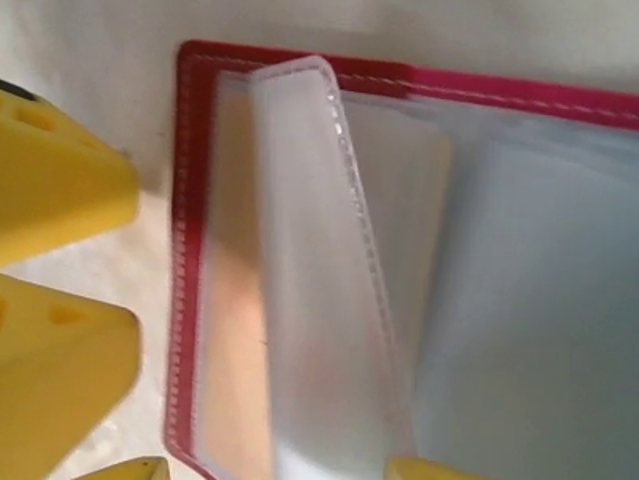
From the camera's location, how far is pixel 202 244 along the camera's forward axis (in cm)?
15.1

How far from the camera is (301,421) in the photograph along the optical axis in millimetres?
118

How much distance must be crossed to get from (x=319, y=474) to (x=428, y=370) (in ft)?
0.09

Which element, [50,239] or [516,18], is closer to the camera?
[516,18]

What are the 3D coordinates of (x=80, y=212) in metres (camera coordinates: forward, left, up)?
(0.150, 0.058, 0.007)

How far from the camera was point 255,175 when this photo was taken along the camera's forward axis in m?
0.13

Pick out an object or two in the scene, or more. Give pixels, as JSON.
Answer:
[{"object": "clear pocket leaf", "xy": [322, 340]}]

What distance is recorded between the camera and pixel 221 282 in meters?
0.15

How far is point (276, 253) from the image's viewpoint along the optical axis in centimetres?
11.8

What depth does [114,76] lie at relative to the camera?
0.554ft

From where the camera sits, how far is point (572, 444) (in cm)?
9.6

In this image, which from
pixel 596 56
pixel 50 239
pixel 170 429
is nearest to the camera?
pixel 596 56

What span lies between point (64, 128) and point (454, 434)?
0.11m

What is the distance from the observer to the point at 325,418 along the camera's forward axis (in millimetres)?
115

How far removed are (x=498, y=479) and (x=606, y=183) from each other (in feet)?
0.17

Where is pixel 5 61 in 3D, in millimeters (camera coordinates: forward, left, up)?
(218, 112, 64)

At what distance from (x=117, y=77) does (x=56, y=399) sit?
0.10m

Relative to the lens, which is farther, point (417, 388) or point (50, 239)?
point (50, 239)
